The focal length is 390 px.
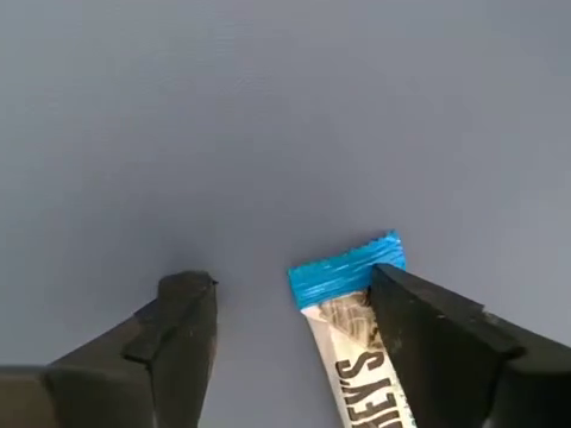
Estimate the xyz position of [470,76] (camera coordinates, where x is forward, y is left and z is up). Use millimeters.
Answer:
(114, -53, 39)

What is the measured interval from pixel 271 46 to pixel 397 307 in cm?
7.0

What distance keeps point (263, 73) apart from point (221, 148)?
0.02 m

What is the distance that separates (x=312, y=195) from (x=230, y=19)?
0.162ft

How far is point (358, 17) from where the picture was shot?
0.334ft

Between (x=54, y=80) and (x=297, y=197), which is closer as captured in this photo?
(x=54, y=80)

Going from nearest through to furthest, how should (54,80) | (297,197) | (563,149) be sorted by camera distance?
(54,80) < (297,197) < (563,149)

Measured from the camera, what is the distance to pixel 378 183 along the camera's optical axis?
11.3 centimetres

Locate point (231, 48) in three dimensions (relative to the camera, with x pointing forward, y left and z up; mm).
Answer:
(95, 14, 41)

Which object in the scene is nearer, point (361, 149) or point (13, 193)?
point (13, 193)

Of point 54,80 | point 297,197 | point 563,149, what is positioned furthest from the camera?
point 563,149

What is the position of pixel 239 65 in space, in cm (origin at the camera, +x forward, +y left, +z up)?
(9.6, 1.2, 3.7)

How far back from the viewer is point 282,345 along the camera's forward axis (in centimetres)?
11.5

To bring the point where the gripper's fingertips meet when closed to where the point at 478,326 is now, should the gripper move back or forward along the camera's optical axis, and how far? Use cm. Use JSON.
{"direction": "back", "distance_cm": 4.0}

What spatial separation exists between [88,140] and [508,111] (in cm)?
11.8

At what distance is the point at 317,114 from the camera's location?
0.10 meters

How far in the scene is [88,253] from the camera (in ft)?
0.31

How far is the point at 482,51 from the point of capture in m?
0.11

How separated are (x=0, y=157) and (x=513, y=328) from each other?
11.2 cm

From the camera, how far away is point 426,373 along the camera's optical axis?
0.08m

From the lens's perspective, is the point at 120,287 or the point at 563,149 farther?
the point at 563,149

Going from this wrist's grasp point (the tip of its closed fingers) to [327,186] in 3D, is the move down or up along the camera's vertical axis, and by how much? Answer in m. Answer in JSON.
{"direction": "up", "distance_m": 0.028}

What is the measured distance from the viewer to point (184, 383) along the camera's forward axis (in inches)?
2.97

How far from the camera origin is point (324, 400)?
0.12 metres

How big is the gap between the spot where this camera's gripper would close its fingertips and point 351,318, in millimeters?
19

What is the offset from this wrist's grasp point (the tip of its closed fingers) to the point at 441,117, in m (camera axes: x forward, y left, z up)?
(0.004, -0.043, 0.048)

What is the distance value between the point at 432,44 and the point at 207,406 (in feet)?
0.40
